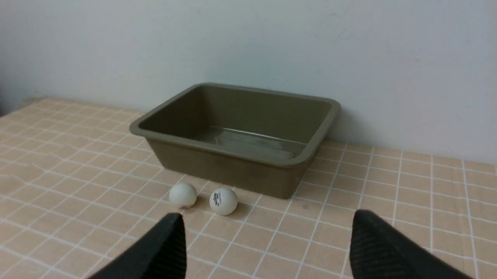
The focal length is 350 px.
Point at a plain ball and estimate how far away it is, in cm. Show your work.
Position in the image: (223, 202)
Edge pixels: (209, 201), (237, 201)
Size in the image = 237 − 209 = 28 px
True size ≈ 3.9 cm
Distance from the camera = focal length × true size / size in the image = 350 × 3.9 / 28 = 48.8 cm
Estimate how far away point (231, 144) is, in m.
0.68
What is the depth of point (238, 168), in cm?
52.1
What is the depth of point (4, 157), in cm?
69.5
